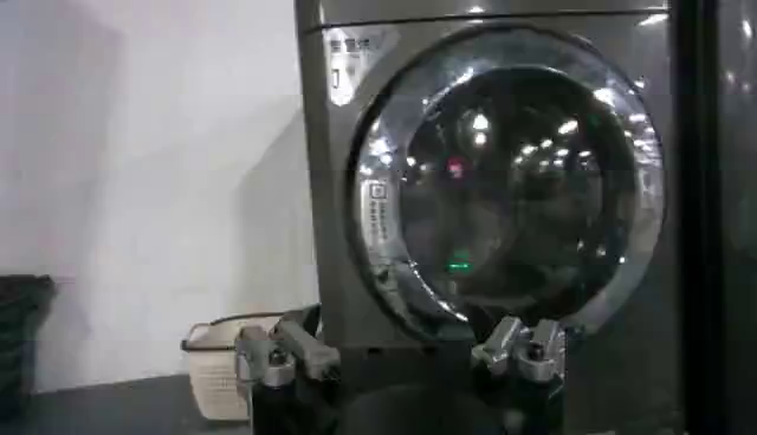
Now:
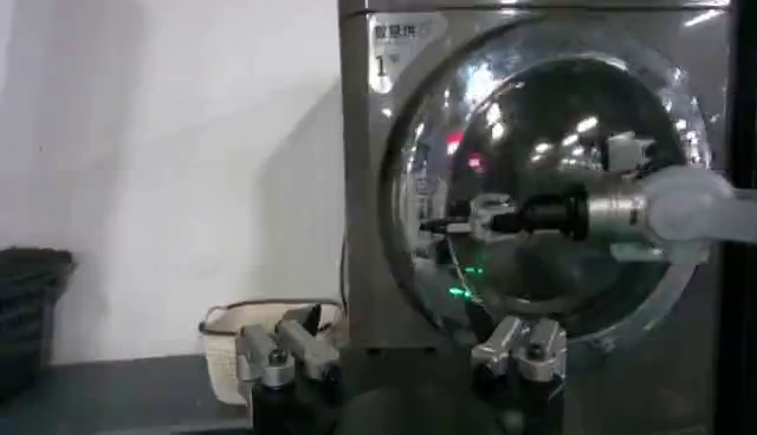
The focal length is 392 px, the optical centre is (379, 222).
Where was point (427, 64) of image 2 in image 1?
[382, 75]
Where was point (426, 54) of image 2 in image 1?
[381, 66]
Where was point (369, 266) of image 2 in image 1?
[337, 272]
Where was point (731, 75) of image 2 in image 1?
[671, 75]
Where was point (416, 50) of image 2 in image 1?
[371, 62]
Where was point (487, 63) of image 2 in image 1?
[438, 73]
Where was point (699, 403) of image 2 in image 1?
[668, 391]
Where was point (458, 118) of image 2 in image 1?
[409, 127]
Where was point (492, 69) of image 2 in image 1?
[443, 77]
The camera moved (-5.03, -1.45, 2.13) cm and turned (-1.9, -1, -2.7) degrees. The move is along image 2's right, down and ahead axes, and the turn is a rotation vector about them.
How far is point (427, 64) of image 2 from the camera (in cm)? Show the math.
Same point in image 1: (382, 75)
Lens distortion: small
With the camera's turn undone = (382, 75) rotated by (1.9, 1, 2.7) degrees = (396, 60)
Disparity in x = 396 - 427 = -31 px
Pixels from centre = 396 - 379 = 17 px
Depth = (focal length * move right - pixels from centre * move ahead) / disparity = (392 * (-5.03) - 17 * 2.13) / (-31) = (-1971.76 - 36.21) / (-31) = -2007.97 / (-31) = 64.8 cm
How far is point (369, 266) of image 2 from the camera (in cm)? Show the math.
Same point in image 1: (337, 272)
Lens distortion: small
With the camera's turn undone = (337, 272) rotated by (1.9, 1, 2.7) degrees = (342, 257)
Disparity in x = 342 - 369 = -27 px
Pixels from centre = 342 - 379 = -37 px
Depth = (focal length * move right - pixels from centre * move ahead) / disparity = (392 * (-5.03) - (-37) * 2.13) / (-27) = (-1971.76 - (-78.81)) / (-27) = -1892.95 / (-27) = 70.1 cm
